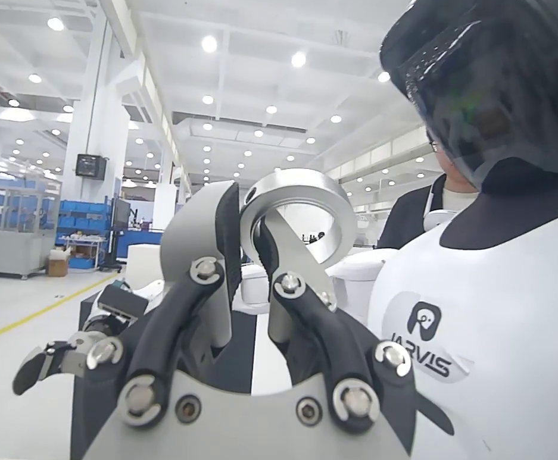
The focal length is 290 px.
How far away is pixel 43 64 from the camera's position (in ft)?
18.009

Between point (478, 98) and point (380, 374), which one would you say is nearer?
point (380, 374)

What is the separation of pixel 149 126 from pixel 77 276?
178.74 inches

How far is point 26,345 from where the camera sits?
2498mm

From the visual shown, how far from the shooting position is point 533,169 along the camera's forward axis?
0.911ft

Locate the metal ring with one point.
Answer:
(299,214)

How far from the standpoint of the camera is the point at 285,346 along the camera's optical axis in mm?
96

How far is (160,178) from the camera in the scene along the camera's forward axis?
8.352m

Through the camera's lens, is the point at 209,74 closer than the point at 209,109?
Yes

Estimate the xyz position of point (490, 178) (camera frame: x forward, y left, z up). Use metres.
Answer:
(0.312, -0.223, 0.055)

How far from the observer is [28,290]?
13.986 feet

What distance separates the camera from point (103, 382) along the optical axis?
63 millimetres

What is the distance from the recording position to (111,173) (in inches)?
224.27

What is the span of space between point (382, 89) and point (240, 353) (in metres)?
7.196

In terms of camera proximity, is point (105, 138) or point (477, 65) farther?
point (105, 138)

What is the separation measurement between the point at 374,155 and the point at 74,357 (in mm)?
9488

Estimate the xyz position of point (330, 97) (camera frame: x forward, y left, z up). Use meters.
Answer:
(7.192, -1.315, 3.372)

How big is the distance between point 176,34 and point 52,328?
5.805 m
